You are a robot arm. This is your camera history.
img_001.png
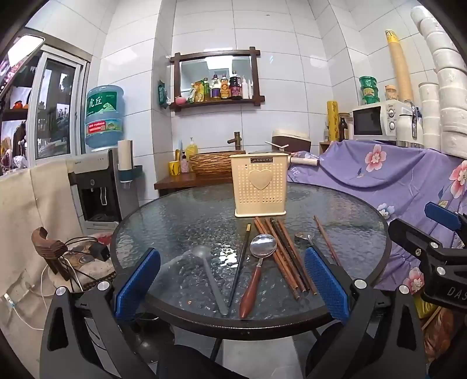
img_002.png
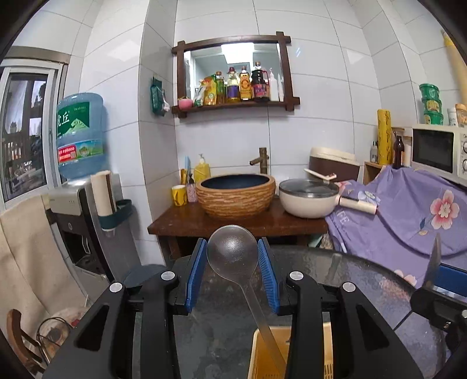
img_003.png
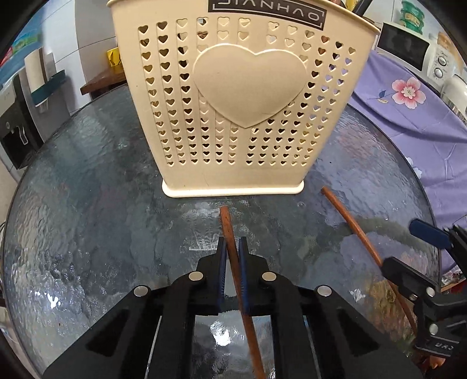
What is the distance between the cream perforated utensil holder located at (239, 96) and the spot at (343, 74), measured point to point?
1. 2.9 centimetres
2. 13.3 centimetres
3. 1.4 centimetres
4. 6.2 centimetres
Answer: 4. 6.2 centimetres
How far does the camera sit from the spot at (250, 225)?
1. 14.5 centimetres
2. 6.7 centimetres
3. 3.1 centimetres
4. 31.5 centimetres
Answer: 1. 14.5 centimetres
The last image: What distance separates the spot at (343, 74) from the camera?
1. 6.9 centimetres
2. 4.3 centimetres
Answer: 1. 6.9 centimetres
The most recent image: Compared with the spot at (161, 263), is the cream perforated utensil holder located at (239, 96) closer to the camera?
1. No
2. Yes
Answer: 2. Yes
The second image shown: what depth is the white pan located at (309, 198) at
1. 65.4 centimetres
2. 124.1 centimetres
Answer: 1. 65.4 centimetres
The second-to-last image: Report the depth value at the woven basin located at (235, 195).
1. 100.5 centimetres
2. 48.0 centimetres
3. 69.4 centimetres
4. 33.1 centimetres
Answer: 3. 69.4 centimetres
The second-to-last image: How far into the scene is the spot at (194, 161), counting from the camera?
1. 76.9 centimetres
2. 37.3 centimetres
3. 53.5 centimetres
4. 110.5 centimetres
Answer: 4. 110.5 centimetres
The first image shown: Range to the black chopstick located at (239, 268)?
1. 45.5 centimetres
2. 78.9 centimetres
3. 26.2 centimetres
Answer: 3. 26.2 centimetres
